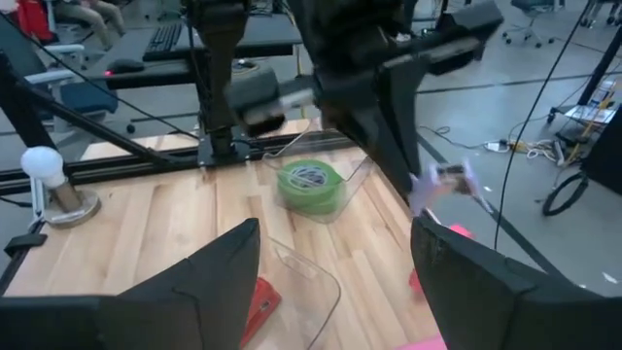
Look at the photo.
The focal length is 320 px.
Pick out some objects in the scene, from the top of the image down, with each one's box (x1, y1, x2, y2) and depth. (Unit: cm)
- blue office chair: [0, 17, 119, 132], 205.7 cm
- black keyboard: [143, 23, 184, 61], 125.4 cm
- black computer mouse: [108, 59, 145, 74], 111.1 cm
- clear plastic container: [263, 118, 373, 224], 66.5 cm
- white light bulb: [20, 146, 66, 189], 55.8 cm
- green tape roll: [277, 159, 345, 215], 63.2 cm
- metal lamp base: [44, 190, 101, 229], 61.4 cm
- clear plastic container: [243, 240, 341, 350], 50.0 cm

